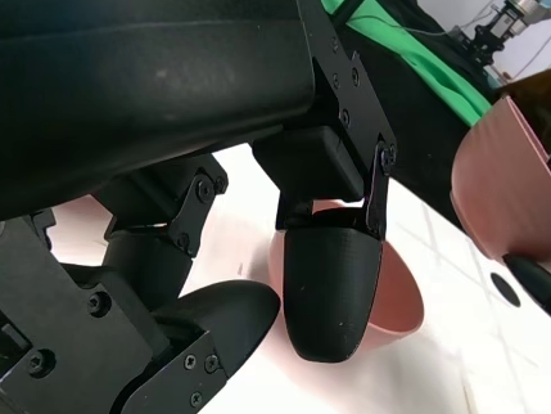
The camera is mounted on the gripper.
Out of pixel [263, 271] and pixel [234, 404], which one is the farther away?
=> Pixel [263, 271]
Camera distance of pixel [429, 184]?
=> 0.944 m
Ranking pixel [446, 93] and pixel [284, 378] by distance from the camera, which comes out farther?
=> Pixel [446, 93]
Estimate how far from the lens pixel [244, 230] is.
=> 0.382 m
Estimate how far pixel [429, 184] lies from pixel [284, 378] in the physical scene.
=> 0.722 m
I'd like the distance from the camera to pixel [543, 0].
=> 1.222 m
